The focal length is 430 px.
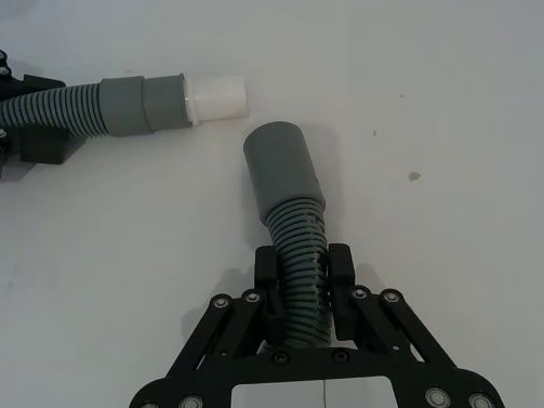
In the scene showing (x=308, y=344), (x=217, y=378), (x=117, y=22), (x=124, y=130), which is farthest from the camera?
(x=117, y=22)

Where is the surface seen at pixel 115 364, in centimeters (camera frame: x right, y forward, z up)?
(-5.5, 14.8, -5.6)

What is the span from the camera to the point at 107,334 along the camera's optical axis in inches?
6.03

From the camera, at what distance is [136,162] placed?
0.183 metres

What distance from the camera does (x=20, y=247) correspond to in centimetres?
17.1

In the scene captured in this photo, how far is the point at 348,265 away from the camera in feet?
0.494

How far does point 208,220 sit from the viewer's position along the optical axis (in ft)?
0.553

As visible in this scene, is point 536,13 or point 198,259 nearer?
point 198,259

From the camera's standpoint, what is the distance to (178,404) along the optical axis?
10.2 centimetres

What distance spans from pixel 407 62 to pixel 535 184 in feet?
0.256

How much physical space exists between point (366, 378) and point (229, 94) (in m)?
0.122

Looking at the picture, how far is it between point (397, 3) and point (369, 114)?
2.79 inches

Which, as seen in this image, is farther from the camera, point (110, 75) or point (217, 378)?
point (110, 75)

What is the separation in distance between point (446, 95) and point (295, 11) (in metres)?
0.086

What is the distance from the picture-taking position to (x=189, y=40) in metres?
0.211

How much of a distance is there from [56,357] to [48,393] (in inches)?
0.46

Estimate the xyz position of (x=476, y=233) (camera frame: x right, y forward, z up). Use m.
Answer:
(0.078, 0.159, -0.011)

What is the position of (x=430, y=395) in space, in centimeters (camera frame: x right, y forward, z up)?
(3.9, 10.0, -4.7)

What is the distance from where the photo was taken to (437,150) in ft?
0.574

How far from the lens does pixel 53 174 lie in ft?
0.604

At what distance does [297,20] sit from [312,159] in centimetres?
8.1

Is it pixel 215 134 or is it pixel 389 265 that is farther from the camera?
pixel 215 134

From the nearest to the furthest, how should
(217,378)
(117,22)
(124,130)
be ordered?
(217,378) → (124,130) → (117,22)
